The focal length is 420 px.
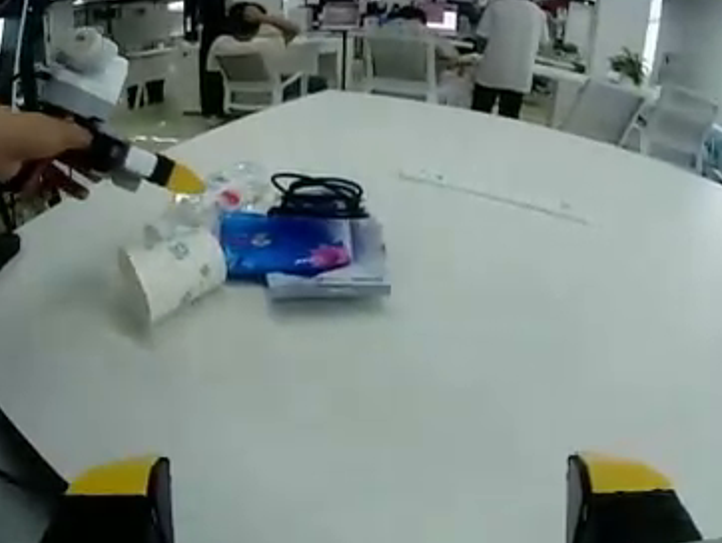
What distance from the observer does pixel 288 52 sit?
2.817m

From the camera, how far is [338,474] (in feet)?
0.752

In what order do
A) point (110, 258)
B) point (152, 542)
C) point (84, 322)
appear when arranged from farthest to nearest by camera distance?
point (110, 258) > point (84, 322) > point (152, 542)

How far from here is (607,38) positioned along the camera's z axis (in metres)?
4.128

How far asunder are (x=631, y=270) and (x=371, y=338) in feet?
1.117

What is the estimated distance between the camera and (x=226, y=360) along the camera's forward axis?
0.303m

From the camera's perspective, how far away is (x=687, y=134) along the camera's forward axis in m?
1.828

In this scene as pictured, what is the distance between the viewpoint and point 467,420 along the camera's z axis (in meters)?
0.265

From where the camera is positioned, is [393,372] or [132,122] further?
[132,122]

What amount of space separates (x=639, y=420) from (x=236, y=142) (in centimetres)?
76.3

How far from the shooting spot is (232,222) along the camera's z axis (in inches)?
15.73

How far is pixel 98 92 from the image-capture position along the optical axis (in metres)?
0.274

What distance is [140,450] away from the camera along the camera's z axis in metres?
0.229

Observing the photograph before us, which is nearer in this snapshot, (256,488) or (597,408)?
(256,488)

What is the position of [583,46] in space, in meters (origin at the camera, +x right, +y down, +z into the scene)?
(3.062, -3.132, 4.643)

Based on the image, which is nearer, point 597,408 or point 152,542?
point 152,542

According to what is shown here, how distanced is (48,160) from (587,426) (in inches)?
18.40

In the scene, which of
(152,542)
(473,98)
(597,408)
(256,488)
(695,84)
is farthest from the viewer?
(695,84)

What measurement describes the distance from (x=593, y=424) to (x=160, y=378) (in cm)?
32.0

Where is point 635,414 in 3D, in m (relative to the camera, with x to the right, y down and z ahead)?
(0.211, 0.109, 0.261)

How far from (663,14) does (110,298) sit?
654.4 centimetres

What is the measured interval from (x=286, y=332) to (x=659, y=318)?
14.66 inches

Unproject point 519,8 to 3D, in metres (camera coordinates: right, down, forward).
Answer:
(1.016, -1.704, 2.202)
